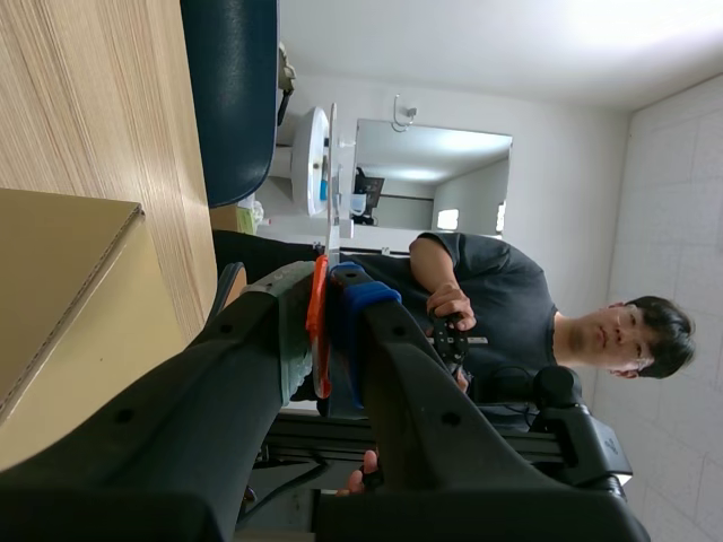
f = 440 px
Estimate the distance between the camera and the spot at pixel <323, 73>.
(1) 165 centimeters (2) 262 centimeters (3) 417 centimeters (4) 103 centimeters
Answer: 2
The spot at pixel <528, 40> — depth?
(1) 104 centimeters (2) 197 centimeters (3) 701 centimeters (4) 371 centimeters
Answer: 2
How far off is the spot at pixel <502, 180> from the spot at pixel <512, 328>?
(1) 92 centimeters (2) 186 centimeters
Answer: 2
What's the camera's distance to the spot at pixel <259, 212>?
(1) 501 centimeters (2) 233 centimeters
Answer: 2
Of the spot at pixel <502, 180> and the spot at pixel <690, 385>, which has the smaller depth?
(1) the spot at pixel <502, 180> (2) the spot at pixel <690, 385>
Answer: 2
